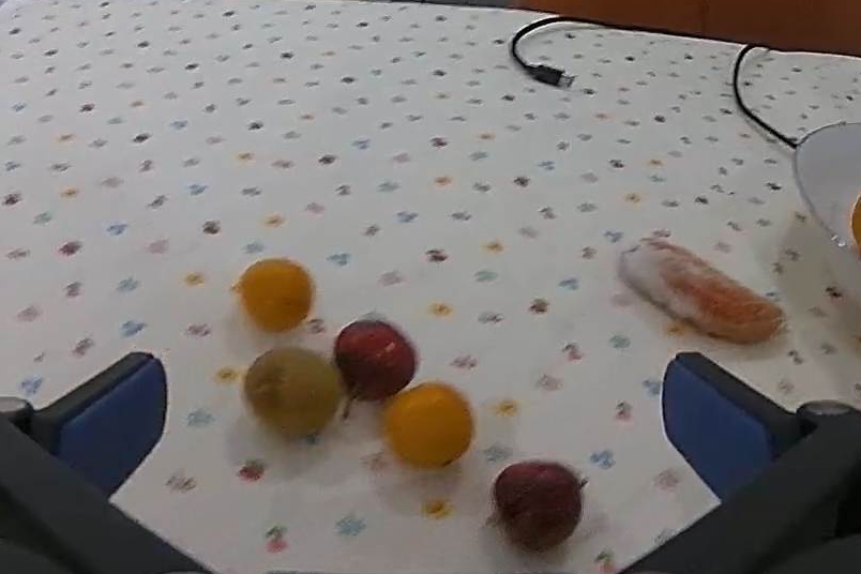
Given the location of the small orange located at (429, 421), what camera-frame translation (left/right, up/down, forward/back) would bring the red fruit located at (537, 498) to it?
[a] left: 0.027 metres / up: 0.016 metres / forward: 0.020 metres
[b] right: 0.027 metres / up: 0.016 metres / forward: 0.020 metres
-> [a]
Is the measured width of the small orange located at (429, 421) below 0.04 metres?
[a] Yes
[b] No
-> [a]
